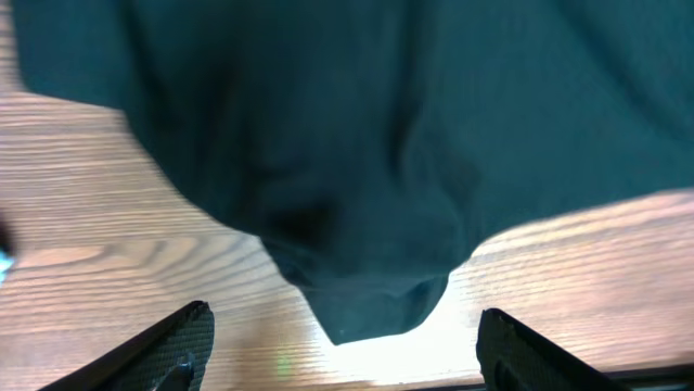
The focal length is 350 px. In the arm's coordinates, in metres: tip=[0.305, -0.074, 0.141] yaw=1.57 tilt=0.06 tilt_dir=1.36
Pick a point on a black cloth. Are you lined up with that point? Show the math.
Black cloth: at (382, 128)
Spot straight below the gripper: (335, 147)
Gap right in the image: about 0.029 m
Gap up in the image: about 0.011 m
Image right, in the arm's axes = (cos(yaw), sin(yaw)) = (cos(1.57), sin(1.57)) = (0.001, 1.000)
Image up, in the arm's axes = (-sin(yaw), cos(yaw)) = (-1.000, 0.001)
Move = gap right * image right + gap up * image up = 0.029 * (0.001, 1.000) + 0.011 * (-1.000, 0.001) = (-0.011, 0.029) m
Goal = tip + move = (0.305, -0.074) + (-0.011, 0.029) = (0.294, -0.045) m
Length of the move = sqrt((-0.011)^2 + 0.029^2) = 0.031 m
Lined up (within 0.02 m)? 0.031 >= 0.02, so no
